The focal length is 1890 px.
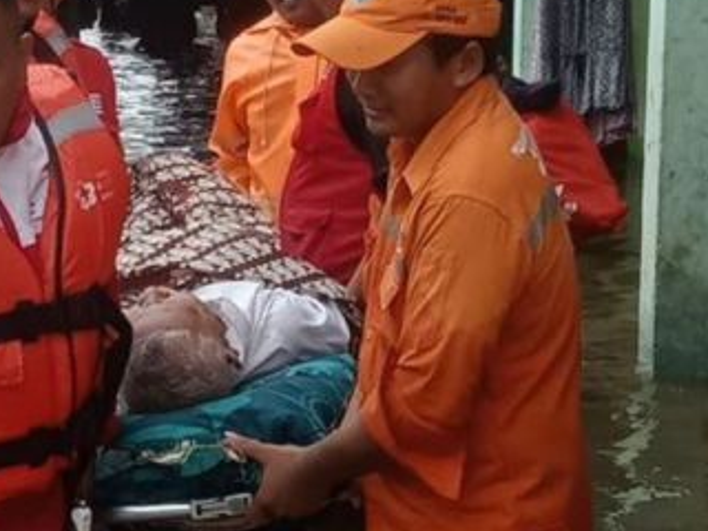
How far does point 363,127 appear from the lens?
14.1 ft

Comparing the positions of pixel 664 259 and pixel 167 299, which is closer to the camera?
pixel 167 299

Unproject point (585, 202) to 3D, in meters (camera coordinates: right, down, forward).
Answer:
(0.52, -0.14, 4.26)

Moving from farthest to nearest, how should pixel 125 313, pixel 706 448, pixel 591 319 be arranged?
pixel 591 319
pixel 706 448
pixel 125 313

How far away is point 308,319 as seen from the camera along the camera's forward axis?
4159 millimetres

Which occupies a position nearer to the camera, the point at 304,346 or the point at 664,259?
the point at 304,346

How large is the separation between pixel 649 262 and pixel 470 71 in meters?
2.87

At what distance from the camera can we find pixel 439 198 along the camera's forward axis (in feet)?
11.2

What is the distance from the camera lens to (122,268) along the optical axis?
4403 mm

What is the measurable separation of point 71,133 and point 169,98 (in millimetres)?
13654

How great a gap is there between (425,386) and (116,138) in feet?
3.24

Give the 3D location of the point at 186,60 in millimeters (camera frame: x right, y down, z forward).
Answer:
(-1934, -2370, 21815)

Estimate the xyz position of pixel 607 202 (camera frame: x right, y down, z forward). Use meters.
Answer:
(0.57, -0.14, 4.28)

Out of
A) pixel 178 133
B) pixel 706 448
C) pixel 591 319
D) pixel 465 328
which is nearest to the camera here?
pixel 465 328

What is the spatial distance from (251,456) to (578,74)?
591cm

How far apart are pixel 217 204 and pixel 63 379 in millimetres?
1122

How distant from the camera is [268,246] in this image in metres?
4.40

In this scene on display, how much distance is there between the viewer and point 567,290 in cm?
362

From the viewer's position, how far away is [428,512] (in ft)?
12.1

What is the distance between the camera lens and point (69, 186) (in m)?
3.58

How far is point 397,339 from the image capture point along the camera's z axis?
3.50m

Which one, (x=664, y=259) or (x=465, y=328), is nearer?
(x=465, y=328)

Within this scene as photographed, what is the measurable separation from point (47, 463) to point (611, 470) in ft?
7.66
